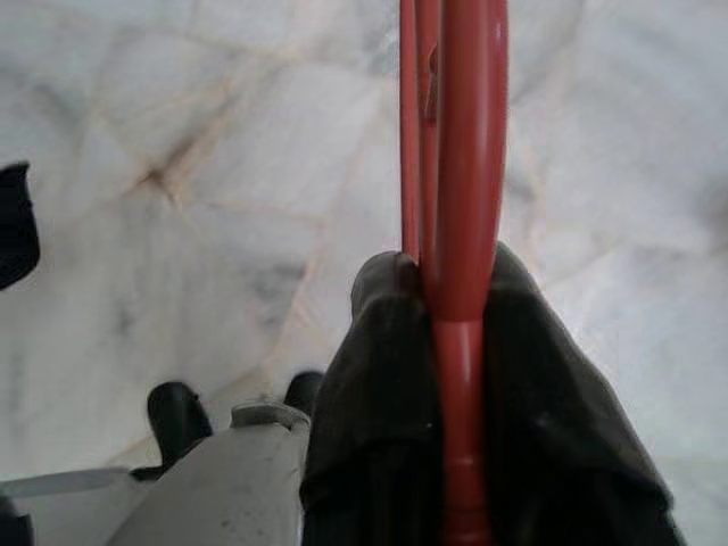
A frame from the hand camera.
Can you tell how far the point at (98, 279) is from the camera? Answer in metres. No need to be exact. 0.64 meters.
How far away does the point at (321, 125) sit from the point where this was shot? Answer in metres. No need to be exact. 0.67 meters.
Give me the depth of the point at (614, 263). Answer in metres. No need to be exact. 0.65 meters.
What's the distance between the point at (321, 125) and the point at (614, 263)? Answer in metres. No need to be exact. 0.46 meters.
